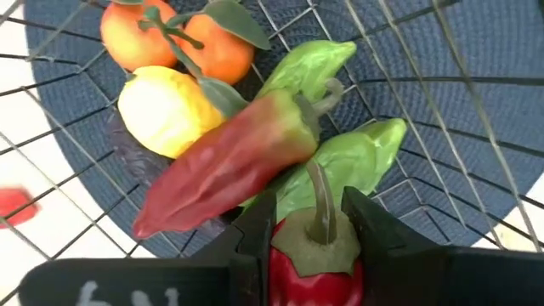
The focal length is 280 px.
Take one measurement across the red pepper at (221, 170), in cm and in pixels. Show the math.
Physical size ≈ 14.6 cm
Edges: (134, 229), (342, 89)
Size in the image = √((342 - 134)² + (229 - 89)²) = 251 px
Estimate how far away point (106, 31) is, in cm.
14.8
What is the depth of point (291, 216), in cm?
8.7
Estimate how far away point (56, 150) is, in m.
0.22
